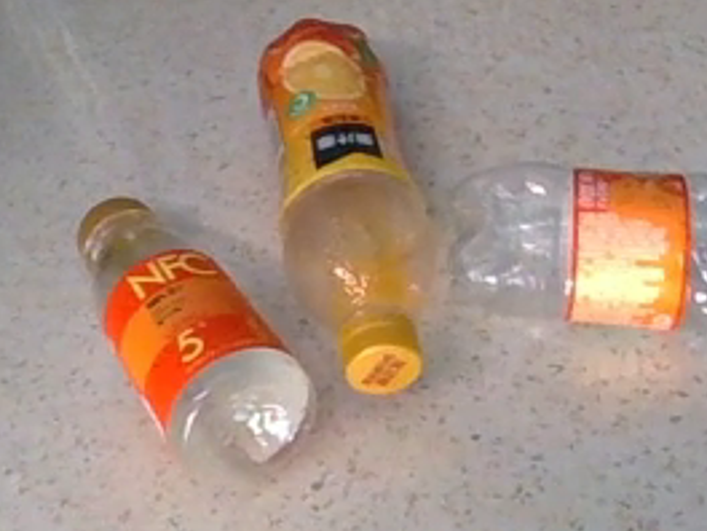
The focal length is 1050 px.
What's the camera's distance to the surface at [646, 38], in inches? 22
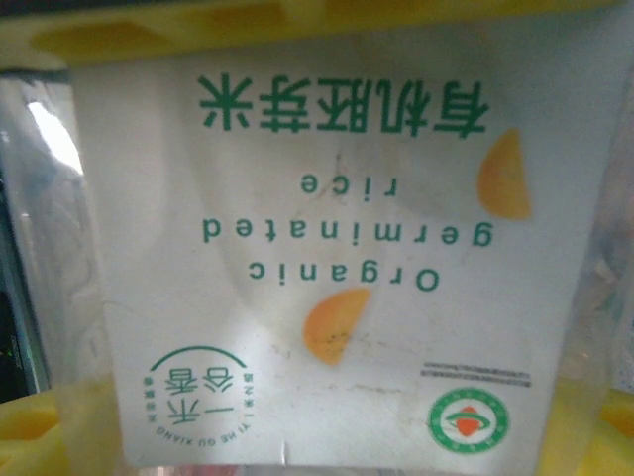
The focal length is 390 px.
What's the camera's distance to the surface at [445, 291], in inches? 3
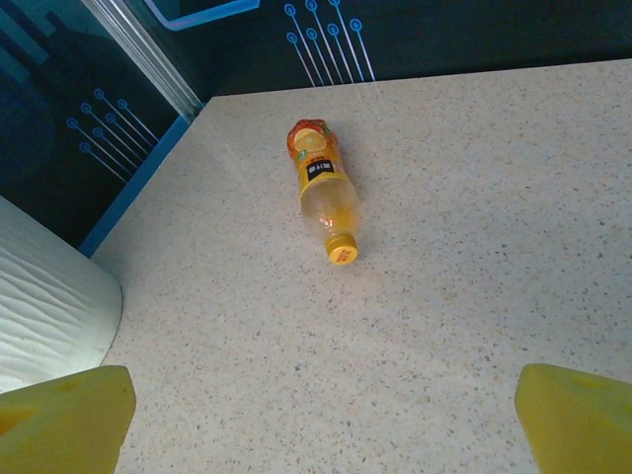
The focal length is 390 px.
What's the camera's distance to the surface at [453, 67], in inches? 20
